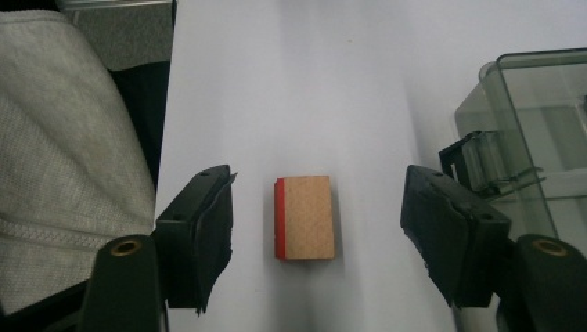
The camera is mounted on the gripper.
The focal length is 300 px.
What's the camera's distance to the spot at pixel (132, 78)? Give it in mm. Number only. 293
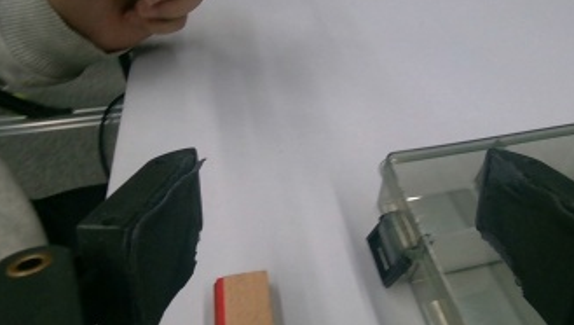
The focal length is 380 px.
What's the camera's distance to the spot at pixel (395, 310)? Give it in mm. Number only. 180
